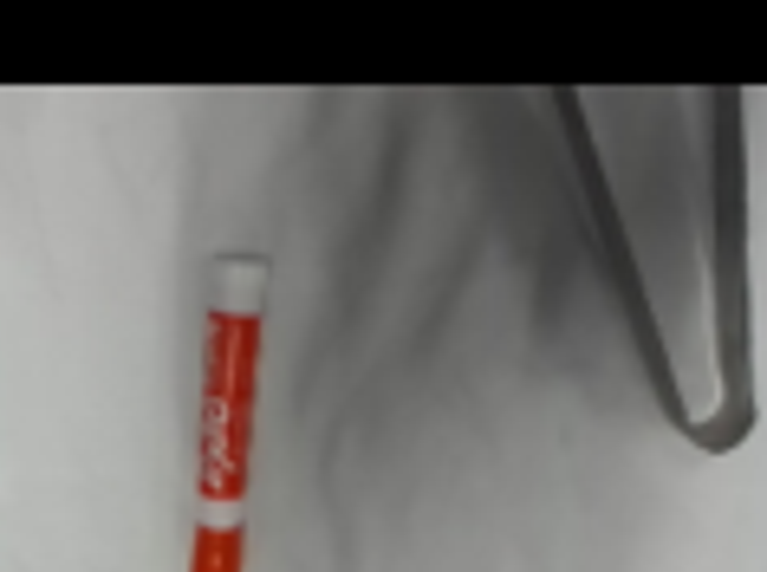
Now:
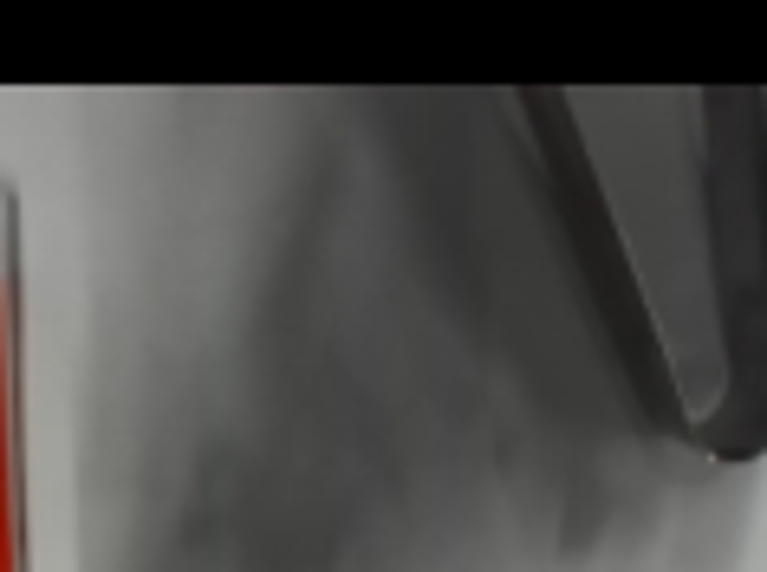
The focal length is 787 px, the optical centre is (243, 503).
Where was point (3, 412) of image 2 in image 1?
[250, 395]
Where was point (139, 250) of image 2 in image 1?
[342, 297]
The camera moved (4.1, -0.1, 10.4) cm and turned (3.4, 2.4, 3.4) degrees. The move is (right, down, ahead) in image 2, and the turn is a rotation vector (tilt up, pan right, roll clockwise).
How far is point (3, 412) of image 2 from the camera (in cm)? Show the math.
Same point in image 1: (250, 395)
Lens distortion: small
Without the rotation = (250, 395) rotated by (-3.4, -2.4, -3.4) degrees = (212, 443)
Shift in x = 212 - 3 = 209 px
Pixels from centre = 212 - 243 = -31 px
Depth = (focal length · move right - pixels from centre · move ahead) / shift = (787 · 4.1 - (-31) · 10.4) / 209 = (3226.7 - (-322.4)) / 209 = 3549.1 / 209 = 17.0 cm
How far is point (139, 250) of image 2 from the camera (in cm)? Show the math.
Same point in image 1: (342, 297)
Lens distortion: small
Without the rotation = (342, 297) rotated by (-3.4, -2.4, -3.4) degrees = (297, 342)
Shift in x = 297 - 139 = 158 px
Pixels from centre = 297 - 243 = 54 px
Depth = (focal length · move right - pixels from centre · move ahead) / shift = (787 · 4.1 - 54 · 10.4) / 158 = (3226.7 - 561.6) / 158 = 2665.1 / 158 = 16.9 cm
